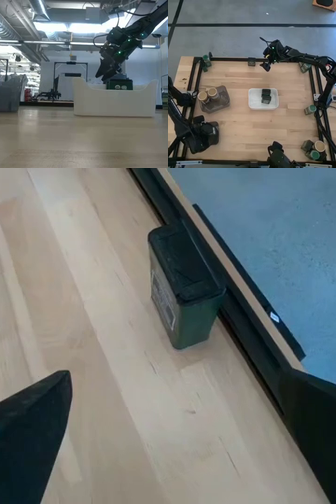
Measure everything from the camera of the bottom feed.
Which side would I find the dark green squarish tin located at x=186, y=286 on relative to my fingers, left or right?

Right

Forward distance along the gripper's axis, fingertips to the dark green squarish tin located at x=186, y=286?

About 8.0 cm

